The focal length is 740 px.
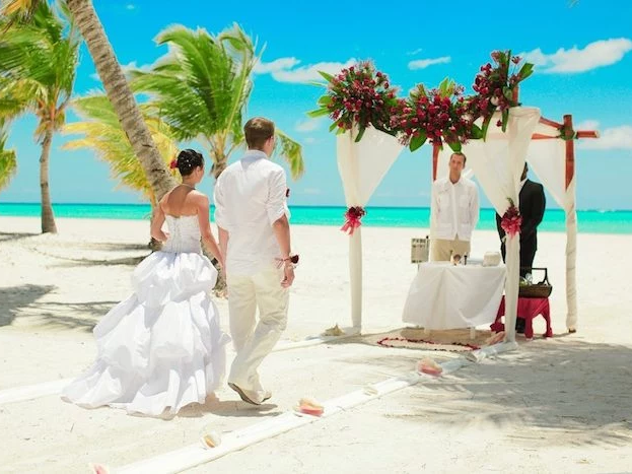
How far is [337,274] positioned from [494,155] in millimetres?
7871

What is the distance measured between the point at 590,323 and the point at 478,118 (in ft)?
12.2

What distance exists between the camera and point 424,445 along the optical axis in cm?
437

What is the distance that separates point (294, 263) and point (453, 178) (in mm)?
4766

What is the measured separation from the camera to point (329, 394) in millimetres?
5726

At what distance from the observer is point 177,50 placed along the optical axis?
44.1 ft

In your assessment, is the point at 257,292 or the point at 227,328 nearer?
the point at 257,292

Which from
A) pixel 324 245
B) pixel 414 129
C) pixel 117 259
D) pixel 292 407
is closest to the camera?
pixel 292 407

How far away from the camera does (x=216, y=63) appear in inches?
509

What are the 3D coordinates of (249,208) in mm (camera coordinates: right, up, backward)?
(-437, 186, -4823)

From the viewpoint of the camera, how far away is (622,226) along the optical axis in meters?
54.4

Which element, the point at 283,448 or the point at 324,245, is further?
the point at 324,245

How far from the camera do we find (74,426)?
184 inches

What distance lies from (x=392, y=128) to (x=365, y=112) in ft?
1.18

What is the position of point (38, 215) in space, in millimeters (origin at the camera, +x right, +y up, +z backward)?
(-24659, 1891, -65801)

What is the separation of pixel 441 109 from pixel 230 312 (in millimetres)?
4108

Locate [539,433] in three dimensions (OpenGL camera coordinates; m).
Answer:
(1.41, -1.24, -4.63)

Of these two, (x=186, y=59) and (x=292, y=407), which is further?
(x=186, y=59)

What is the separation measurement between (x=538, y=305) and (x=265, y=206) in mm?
5174

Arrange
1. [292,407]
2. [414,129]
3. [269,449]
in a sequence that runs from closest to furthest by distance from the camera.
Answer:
[269,449] < [292,407] < [414,129]

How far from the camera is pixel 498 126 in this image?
8.06m

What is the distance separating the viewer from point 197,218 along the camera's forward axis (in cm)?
527

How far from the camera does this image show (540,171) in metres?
9.62
